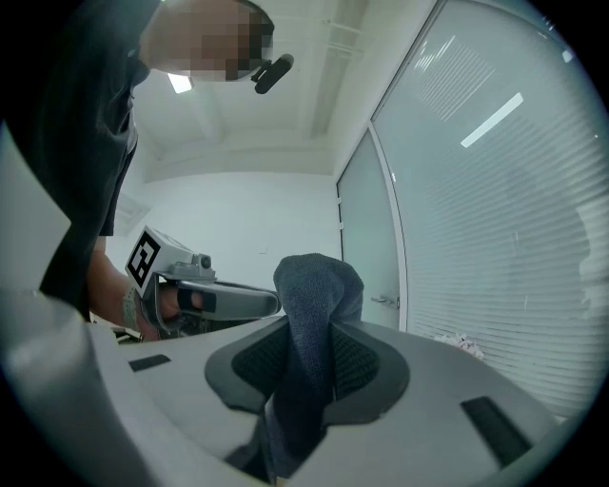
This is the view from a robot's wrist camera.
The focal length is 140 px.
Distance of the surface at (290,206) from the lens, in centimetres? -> 168.1 centimetres
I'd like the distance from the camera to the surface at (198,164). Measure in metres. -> 1.706 metres
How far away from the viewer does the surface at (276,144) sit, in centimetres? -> 188.9 centimetres
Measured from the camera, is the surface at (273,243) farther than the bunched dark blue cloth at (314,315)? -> yes
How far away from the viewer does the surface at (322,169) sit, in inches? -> 72.5 inches
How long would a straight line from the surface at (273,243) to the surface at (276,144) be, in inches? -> 60.1 inches
